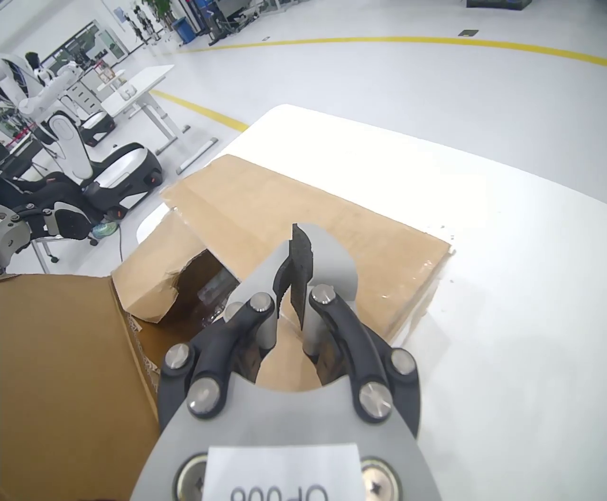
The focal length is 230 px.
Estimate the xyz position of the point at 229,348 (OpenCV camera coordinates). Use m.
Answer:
(-0.020, 0.032, 0.070)

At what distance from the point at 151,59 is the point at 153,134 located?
3.893 m

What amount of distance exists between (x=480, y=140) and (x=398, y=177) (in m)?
1.058

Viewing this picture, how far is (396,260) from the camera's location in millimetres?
154

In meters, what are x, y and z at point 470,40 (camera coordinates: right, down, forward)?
(1.262, -1.459, 1.457)

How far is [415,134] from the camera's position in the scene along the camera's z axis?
4.026 ft

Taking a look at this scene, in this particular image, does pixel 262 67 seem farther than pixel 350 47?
Yes

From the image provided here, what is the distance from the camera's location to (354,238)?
0.175m

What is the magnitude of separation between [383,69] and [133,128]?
3299mm

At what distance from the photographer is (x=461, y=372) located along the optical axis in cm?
23.6

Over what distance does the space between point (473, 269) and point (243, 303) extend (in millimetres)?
313

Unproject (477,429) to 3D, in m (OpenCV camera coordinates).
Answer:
(0.183, 0.184, 0.207)

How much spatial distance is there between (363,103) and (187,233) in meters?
1.697

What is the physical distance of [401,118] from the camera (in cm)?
132.8

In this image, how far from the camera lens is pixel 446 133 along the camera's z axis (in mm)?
1151

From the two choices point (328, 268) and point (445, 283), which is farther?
point (445, 283)

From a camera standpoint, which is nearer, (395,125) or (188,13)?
(395,125)

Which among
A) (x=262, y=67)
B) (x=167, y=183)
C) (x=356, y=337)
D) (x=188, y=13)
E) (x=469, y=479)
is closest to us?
(x=356, y=337)

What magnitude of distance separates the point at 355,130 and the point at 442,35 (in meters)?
2.015

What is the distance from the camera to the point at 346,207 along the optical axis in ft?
0.645

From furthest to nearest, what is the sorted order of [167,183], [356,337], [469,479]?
[167,183] → [469,479] → [356,337]

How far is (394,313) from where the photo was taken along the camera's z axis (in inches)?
5.29

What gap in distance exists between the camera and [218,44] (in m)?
3.921
